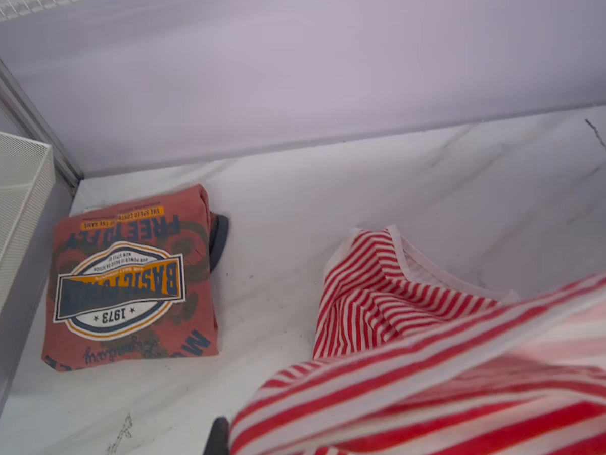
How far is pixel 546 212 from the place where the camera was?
50.8cm

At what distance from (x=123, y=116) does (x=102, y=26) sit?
137mm

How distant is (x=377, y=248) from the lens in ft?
1.512

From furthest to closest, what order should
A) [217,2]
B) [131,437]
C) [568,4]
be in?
1. [568,4]
2. [217,2]
3. [131,437]

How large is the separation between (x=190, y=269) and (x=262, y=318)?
11.0cm

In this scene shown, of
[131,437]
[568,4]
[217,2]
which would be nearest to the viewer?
[131,437]

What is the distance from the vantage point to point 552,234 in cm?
49.0

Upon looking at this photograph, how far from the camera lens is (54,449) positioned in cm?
34.6

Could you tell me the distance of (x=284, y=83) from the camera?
539 mm

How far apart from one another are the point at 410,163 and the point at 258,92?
0.256 meters

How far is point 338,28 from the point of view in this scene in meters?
0.488

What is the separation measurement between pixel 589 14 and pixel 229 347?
23.84 inches

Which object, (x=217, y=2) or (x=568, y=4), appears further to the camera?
(x=568, y=4)

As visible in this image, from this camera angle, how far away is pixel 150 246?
1.440ft

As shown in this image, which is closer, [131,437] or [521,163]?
[131,437]

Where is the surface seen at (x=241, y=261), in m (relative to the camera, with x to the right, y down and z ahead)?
(-0.092, 0.046, 0.481)

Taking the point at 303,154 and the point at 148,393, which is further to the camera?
the point at 303,154

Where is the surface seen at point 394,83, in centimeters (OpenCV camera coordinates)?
(13.1, -20.2, 56.4)

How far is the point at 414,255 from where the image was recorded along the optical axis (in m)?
0.477

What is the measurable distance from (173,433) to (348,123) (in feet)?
1.667

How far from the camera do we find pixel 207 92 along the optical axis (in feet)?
1.749

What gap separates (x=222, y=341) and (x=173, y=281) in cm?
9.5

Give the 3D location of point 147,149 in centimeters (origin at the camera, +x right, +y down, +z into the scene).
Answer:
(-29.1, -13.7, 59.9)
